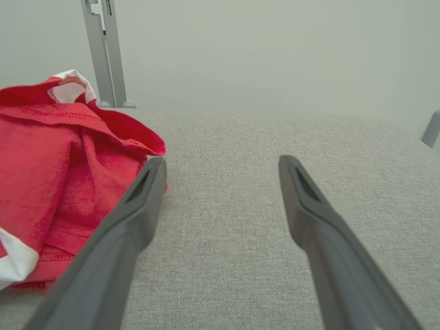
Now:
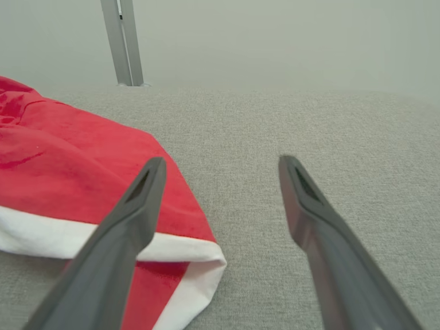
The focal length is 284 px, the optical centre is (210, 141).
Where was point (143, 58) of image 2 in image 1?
[126, 78]
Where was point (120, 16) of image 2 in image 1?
[103, 32]
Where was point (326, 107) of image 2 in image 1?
[301, 132]
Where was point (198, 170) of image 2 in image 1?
[173, 199]
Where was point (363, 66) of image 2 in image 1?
[341, 89]
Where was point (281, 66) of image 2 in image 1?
[263, 88]
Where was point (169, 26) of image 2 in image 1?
[153, 47]
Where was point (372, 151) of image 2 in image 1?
[343, 178]
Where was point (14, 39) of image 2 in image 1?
out of view
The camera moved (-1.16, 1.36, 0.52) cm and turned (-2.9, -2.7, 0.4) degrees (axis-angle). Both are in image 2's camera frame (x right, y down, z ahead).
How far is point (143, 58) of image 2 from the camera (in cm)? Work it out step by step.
Same point in image 1: (126, 78)
Lens distortion: small
Corrected for the turn = (126, 78) rotated by (2.9, 2.7, -0.4) degrees = (139, 64)
Shift in y = 64 - 58 = 6 px, too small to triangulate
Estimated depth ≈ 77.4 cm
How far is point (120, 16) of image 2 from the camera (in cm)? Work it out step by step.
Same point in image 1: (103, 32)
Lens distortion: small
Corrected for the turn = (103, 32) rotated by (2.9, 2.7, -0.4) degrees = (115, 18)
Shift in x = 115 - 120 = -5 px, too small to triangulate
Estimated depth ≈ 71.6 cm
